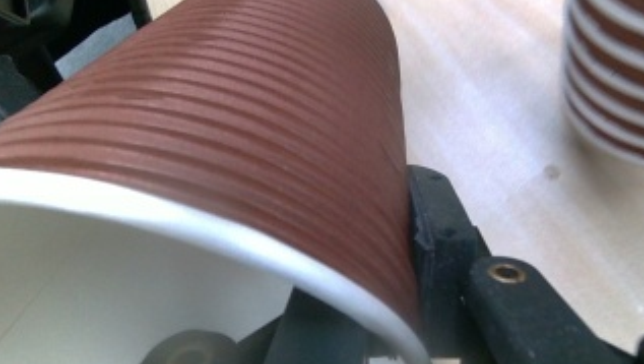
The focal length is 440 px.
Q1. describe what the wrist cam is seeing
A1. A brown ribbed paper cup with a white interior lies tilted by the black gripper parts over a pale surface, with part of another brown and white object at the upper right.

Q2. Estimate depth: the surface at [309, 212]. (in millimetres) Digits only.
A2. 64

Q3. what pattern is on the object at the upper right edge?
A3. brown and white stripes

